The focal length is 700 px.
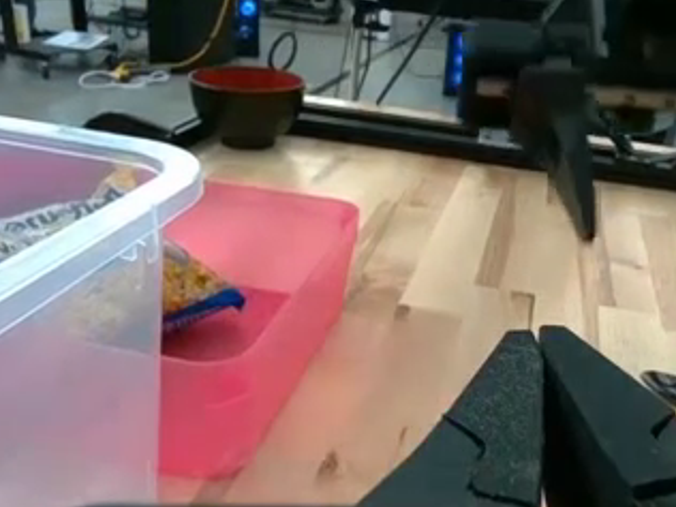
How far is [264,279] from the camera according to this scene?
18.69 inches

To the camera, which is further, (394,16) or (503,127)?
(394,16)

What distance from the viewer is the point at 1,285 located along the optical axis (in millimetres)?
166

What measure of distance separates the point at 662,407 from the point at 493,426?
0.02 metres

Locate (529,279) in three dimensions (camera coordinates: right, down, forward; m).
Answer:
(0.143, 0.019, 0.502)

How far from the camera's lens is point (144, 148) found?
0.26m

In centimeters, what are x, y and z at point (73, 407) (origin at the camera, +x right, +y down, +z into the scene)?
(-7.7, 4.6, 22.6)

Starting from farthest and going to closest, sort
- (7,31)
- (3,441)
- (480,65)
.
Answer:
(7,31) → (480,65) → (3,441)

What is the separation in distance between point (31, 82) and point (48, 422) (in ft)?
14.10

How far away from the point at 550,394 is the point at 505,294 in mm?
410

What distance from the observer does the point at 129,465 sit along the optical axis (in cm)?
27.2

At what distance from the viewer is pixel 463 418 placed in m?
0.07

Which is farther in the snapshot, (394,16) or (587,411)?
(394,16)

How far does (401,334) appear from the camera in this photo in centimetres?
43.3

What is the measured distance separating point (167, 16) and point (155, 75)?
1.779 feet

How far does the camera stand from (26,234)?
277 mm

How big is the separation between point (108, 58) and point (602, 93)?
15.656ft

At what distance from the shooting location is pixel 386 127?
794 mm

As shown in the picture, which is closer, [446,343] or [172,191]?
[172,191]

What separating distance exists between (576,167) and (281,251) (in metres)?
0.22

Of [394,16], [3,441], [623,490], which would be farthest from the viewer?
[394,16]

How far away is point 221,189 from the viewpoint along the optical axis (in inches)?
18.15

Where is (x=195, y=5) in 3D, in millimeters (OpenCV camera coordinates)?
(-905, -1628, 4736)
